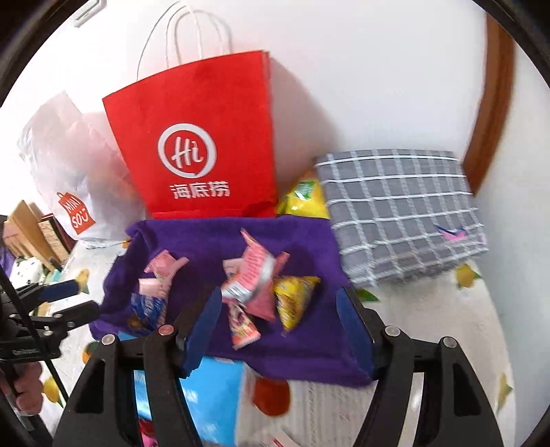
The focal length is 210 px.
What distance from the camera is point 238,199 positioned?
0.31 m

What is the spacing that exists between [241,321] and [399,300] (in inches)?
8.38

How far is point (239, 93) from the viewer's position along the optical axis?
0.20 meters

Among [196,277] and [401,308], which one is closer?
[401,308]

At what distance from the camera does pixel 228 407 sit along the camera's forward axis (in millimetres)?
130

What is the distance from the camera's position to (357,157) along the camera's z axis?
0.33 m

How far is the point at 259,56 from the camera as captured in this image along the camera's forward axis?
167mm

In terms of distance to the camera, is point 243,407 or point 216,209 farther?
point 216,209

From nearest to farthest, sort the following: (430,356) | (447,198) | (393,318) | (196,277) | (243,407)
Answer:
(430,356), (243,407), (393,318), (196,277), (447,198)

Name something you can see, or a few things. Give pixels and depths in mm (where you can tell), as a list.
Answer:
- purple cloth (309, 248): 304 mm
- grey checked pouch (402, 213): 306 mm
- yellow bag (303, 199): 332 mm
- blue packet (148, 306): 221 mm
- white Miniso bag (72, 172)
- yellow packet (296, 299): 215 mm

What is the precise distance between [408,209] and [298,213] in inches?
7.43

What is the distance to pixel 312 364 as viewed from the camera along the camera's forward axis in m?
0.18

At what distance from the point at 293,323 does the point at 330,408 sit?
0.11 m

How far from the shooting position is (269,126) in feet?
0.77

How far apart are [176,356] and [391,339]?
0.08m

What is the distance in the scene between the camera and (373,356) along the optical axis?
0.06 meters

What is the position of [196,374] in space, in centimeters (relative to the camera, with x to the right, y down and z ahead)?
(-7.5, 12.6, 15.0)

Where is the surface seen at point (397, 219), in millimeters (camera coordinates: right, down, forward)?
(188, -23, 301)
